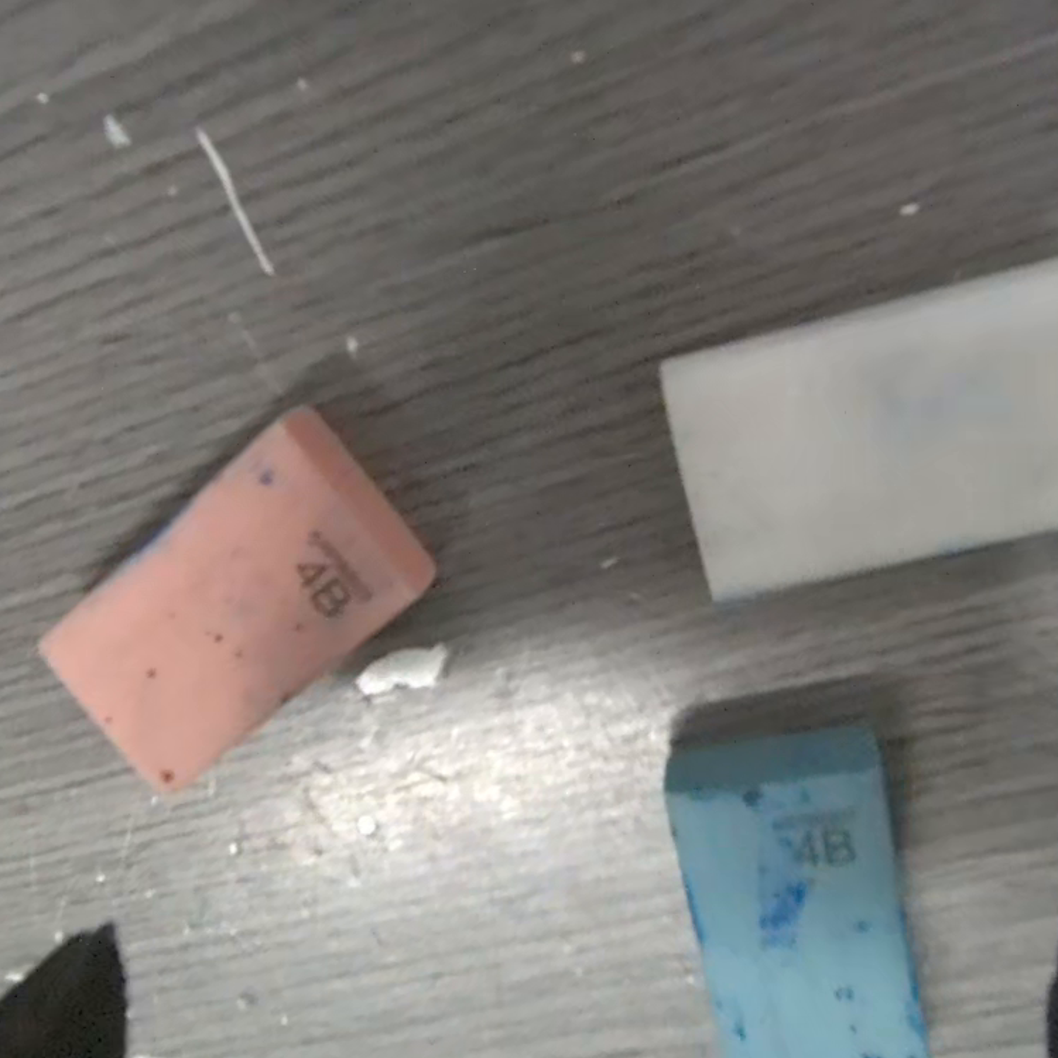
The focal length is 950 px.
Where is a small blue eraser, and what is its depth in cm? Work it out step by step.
Position in the image: (807, 932)
Edge pixels: (698, 946), (906, 914)
Size in pixels = √((906 - 698)² + (946 - 914)²) = 210 px
True size ≈ 2.4 cm
Distance = focal length × true size / size in pixels = 950 × 2.4 / 210 = 10.9 cm
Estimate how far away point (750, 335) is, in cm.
10.5
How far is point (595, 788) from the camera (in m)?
0.12
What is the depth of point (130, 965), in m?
0.14
